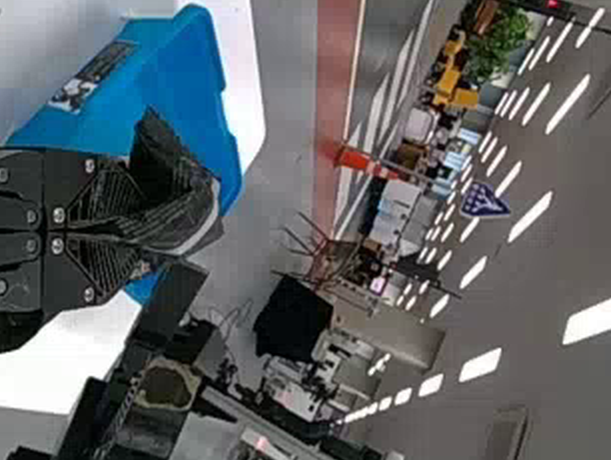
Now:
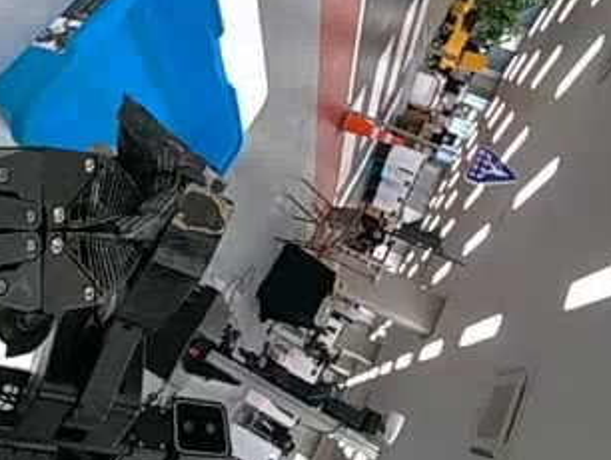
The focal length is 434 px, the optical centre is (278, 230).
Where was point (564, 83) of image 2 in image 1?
[553, 119]
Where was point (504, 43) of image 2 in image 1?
[494, 80]
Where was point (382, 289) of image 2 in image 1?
[380, 322]
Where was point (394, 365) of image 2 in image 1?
[393, 400]
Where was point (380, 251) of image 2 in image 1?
[377, 283]
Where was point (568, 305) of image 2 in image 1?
[566, 338]
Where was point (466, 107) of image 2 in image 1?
[459, 141]
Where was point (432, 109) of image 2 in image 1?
[426, 143]
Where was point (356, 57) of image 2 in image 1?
[351, 95]
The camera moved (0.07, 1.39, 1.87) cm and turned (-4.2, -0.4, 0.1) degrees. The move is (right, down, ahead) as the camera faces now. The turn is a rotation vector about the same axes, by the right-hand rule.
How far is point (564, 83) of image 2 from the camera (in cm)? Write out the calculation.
In image 1: (553, 119)
Lens distortion: small
With the camera's turn undone = (553, 119) rotated by (4.2, 0.4, -0.1) degrees = (563, 83)
Parallax in x = 563 - 564 = -1 px, too small to triangulate
Estimated depth ≈ 626.8 cm
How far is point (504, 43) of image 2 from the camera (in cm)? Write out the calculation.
In image 1: (494, 80)
Lens distortion: small
With the camera's turn undone = (494, 80) rotated by (4.2, 0.4, -0.1) degrees = (504, 42)
Parallax in y = 42 - 43 = -1 px, too small to triangulate
Estimated depth ≈ 889.6 cm
